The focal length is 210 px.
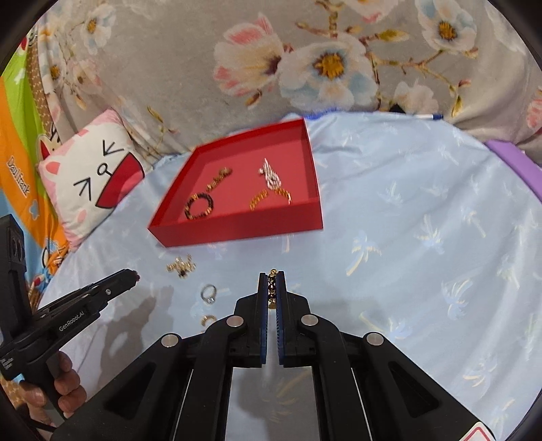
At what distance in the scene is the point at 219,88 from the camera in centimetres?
41.1

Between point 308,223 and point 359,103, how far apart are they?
372mm

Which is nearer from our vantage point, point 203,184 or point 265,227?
point 265,227

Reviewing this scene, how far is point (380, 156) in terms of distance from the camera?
0.303m

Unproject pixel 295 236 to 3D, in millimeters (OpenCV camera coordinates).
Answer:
(27, 10, 249)

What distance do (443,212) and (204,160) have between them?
1.515ft

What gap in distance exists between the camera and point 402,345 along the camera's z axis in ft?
0.422

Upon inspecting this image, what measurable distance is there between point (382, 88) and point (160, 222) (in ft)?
1.743

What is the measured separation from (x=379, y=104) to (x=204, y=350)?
21.79 inches

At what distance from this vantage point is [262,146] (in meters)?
0.411

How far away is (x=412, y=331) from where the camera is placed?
0.437 ft

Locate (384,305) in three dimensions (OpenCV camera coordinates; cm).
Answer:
(10.1, 6.9, 16.0)

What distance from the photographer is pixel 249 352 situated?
6.5cm

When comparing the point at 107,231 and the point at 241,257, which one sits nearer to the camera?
the point at 241,257

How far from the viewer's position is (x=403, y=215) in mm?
223

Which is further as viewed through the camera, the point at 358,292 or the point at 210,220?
the point at 210,220

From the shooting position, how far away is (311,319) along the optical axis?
0.078 metres
